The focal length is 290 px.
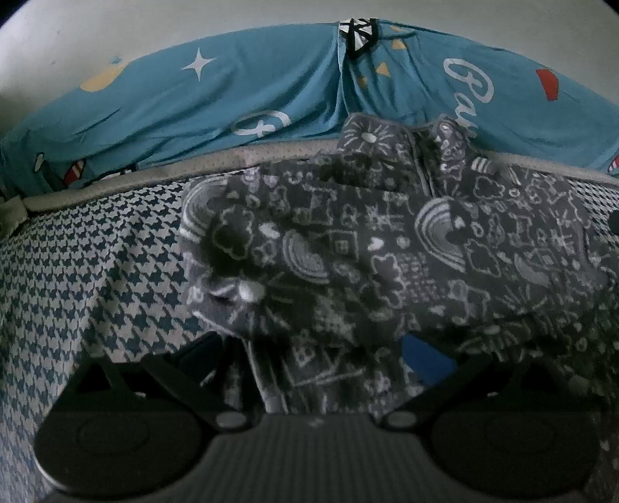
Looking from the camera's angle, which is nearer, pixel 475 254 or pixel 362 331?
pixel 362 331

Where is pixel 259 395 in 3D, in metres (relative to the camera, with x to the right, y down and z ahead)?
(-0.031, 0.071, 0.144)

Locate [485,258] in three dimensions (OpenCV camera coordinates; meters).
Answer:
(0.125, -0.005, 0.188)

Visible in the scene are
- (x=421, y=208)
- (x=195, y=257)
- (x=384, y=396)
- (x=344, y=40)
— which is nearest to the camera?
(x=384, y=396)

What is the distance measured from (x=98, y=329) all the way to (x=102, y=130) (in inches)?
12.25

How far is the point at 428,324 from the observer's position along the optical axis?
6.28 inches

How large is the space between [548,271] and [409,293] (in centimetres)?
12.9

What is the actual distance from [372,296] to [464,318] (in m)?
0.061

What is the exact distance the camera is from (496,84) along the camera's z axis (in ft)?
0.949

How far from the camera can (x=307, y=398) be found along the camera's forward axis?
14.0 cm

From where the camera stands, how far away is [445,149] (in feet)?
0.909

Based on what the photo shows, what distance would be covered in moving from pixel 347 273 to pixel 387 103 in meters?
0.253

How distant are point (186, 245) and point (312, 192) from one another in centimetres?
10.1

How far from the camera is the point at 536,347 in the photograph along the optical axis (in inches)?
5.87

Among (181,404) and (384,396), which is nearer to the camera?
(181,404)

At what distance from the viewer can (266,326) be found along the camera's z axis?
0.494 ft

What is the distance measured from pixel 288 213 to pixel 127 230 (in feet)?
0.601

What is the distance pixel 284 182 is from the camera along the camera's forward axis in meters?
0.216

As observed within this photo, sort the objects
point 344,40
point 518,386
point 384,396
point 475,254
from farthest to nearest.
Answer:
point 344,40
point 475,254
point 384,396
point 518,386

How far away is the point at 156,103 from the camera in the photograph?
0.978 ft

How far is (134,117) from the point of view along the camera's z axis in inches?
11.93

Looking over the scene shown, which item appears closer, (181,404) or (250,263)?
(181,404)

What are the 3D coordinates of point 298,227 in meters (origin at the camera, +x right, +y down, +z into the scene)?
(-0.012, -0.027, 0.204)
